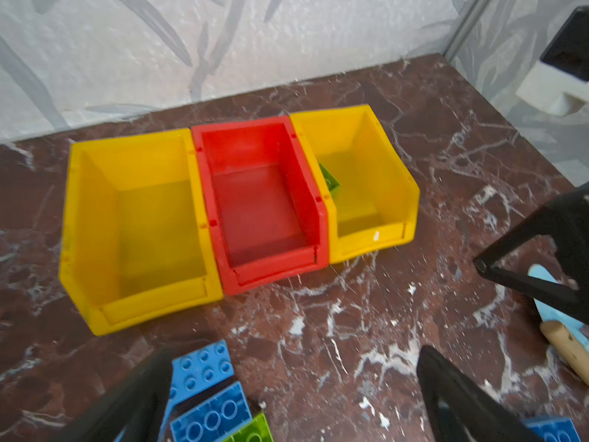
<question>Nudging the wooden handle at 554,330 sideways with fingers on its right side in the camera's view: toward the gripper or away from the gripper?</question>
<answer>toward the gripper</answer>
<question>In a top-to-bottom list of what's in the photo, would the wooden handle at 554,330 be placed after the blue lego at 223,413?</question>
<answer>no</answer>
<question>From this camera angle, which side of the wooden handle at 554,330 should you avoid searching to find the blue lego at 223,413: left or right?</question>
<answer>right</answer>
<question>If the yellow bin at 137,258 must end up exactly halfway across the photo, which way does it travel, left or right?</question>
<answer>right</answer>
